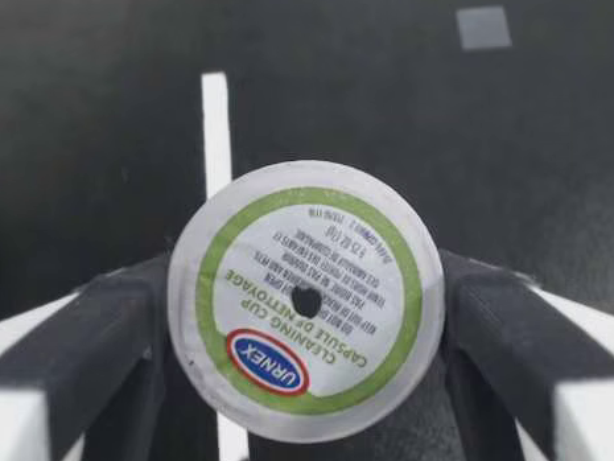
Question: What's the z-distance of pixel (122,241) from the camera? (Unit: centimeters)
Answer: 28.0 cm.

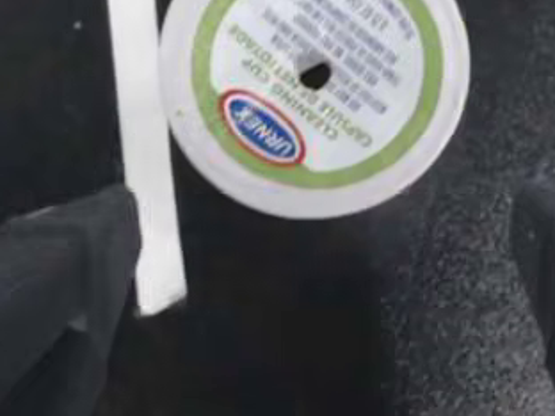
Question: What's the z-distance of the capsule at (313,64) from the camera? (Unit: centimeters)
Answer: 20.5 cm.

